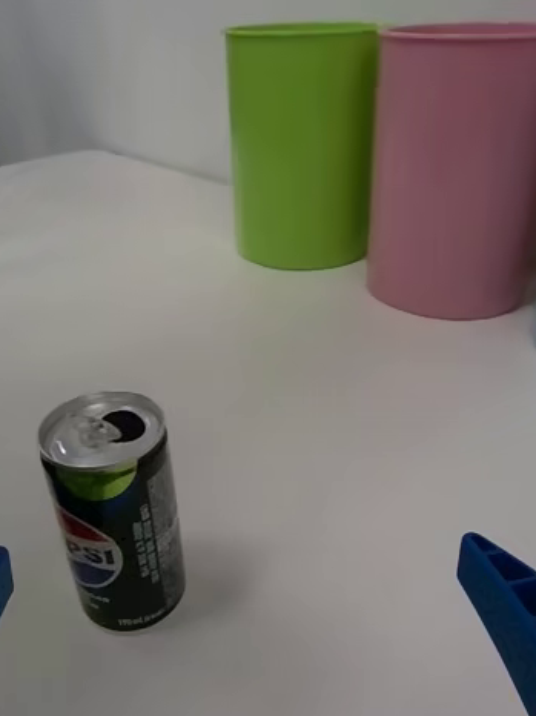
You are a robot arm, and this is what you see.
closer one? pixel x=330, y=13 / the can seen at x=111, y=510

The can seen at x=111, y=510.

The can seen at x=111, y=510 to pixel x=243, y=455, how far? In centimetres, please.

Approximately 15.9 cm.

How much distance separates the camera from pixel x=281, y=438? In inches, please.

Approximately 15.7 in.

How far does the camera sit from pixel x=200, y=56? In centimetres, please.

Approximately 86.4 cm.

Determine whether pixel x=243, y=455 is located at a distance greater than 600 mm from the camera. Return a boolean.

False

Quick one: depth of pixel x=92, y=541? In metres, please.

Approximately 0.242 m.

